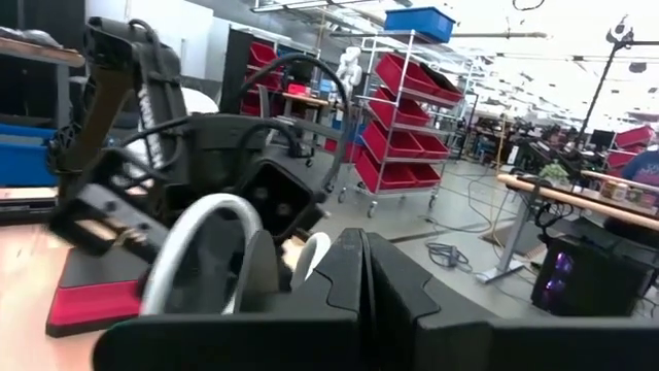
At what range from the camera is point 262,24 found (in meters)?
5.129

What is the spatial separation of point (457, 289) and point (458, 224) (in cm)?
146.1

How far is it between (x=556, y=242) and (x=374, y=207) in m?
1.601

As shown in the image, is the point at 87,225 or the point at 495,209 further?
the point at 495,209

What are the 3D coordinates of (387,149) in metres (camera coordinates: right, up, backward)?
(0.538, 0.355, -3.157)

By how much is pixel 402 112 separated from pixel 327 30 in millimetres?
2860

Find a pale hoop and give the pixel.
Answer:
(201, 242)

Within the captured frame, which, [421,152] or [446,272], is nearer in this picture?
[446,272]

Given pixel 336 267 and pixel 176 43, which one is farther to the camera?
pixel 176 43

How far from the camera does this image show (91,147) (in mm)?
525

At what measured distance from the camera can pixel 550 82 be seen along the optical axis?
4.686 meters

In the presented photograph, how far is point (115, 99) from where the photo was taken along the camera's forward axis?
45.4 centimetres

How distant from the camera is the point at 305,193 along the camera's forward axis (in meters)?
0.228

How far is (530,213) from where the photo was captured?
2336mm

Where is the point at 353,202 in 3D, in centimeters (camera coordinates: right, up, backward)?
(24.5, -16.2, -359.1)

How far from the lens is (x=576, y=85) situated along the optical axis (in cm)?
452.7

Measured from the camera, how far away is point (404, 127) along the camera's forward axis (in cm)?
317.2

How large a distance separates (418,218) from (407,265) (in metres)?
3.536
